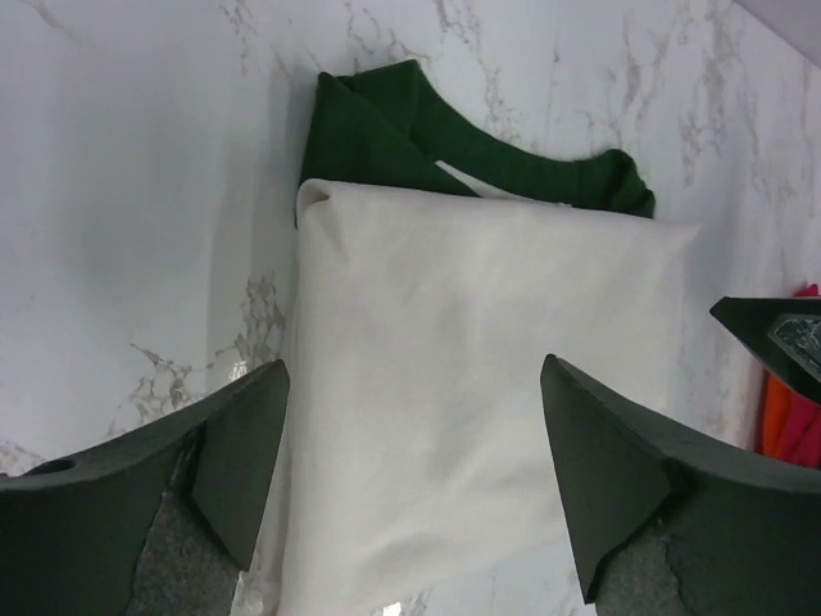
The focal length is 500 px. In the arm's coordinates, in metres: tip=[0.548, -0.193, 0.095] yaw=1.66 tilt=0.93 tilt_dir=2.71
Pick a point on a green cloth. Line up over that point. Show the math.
Green cloth: at (382, 127)
Spot straight below the gripper: (340, 347)
Gap right in the picture: about 0.024 m
Gap up in the picture: about 0.084 m
Picture right, in the arm's axes = (cos(yaw), sin(yaw)) = (cos(1.66), sin(1.66)) = (-0.089, 0.996)
Picture up, in the arm's axes = (-sin(yaw), cos(yaw)) = (-0.996, -0.089)
Move = gap right * picture right + gap up * picture up = 0.024 * (-0.089, 0.996) + 0.084 * (-0.996, -0.089) = (-0.086, 0.016) m
New position = tip + move = (0.548, -0.193) + (-0.086, 0.016) = (0.462, -0.177) m
Distance to move = sqrt((-0.086)^2 + 0.016^2) = 0.087 m
Lined up to begin with (within 0.02 m)? 0.087 >= 0.02, so no
